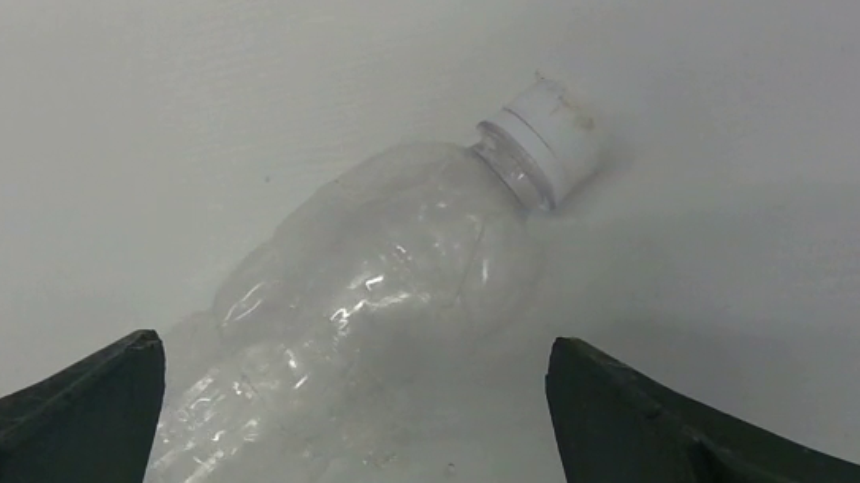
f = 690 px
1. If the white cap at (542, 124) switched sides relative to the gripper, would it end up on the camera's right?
no
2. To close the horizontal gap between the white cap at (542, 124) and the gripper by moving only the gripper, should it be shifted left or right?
right
